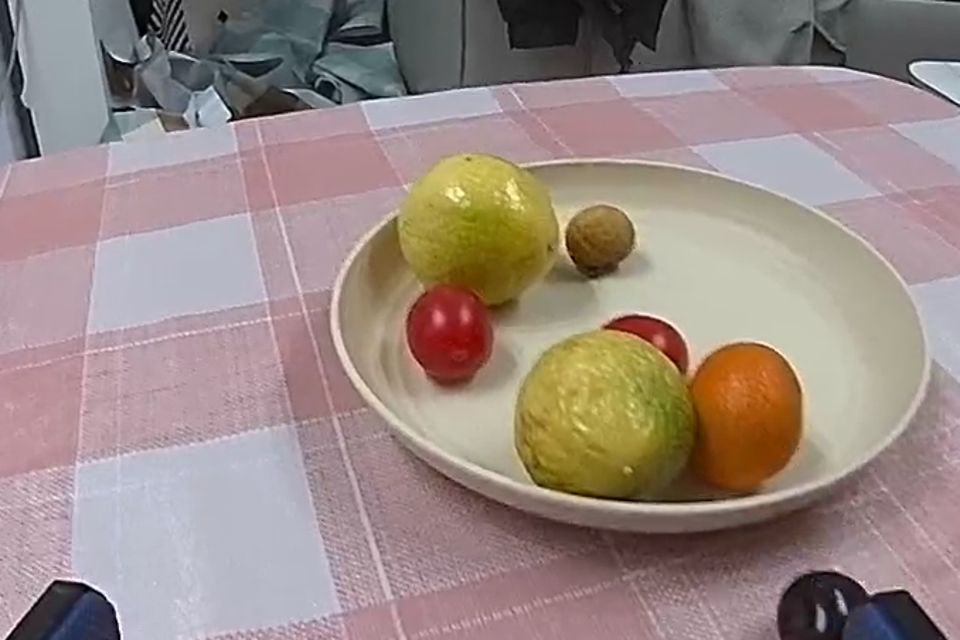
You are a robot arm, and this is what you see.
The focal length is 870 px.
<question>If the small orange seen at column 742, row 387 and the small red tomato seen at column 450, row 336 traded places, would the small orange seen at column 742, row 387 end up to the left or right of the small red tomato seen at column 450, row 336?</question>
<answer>left</answer>
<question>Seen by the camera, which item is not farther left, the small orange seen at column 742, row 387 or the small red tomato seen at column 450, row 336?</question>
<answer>the small orange</answer>
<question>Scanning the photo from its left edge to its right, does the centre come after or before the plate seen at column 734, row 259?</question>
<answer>before</answer>
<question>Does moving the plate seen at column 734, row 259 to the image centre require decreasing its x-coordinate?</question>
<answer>yes</answer>
